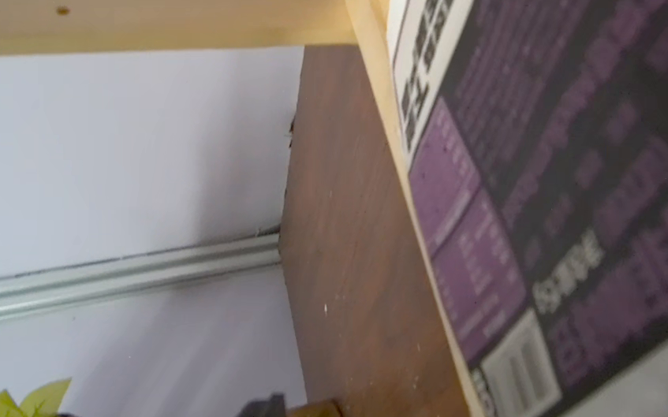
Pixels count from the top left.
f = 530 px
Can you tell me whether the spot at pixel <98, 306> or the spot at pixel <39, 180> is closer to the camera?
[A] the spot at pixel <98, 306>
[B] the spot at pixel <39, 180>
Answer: B
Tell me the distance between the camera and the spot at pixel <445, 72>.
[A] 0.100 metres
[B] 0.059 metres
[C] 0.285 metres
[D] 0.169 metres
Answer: A
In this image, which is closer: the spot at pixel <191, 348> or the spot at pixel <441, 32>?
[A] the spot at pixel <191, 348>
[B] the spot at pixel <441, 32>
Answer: B
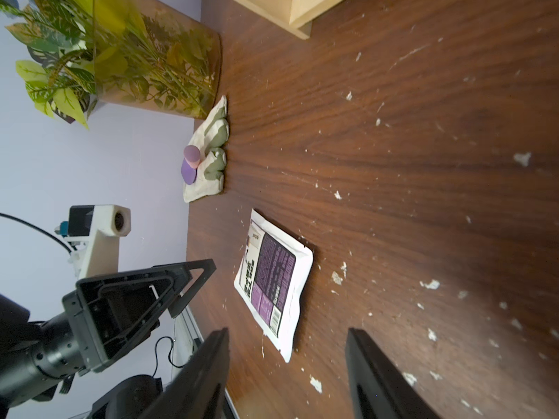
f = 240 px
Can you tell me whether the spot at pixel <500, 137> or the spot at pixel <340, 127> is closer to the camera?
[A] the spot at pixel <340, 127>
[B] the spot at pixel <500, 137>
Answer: B
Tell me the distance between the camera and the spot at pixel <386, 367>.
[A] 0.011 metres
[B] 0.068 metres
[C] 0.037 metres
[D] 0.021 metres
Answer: B
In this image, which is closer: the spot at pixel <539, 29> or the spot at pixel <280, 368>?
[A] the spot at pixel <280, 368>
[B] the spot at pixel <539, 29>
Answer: B
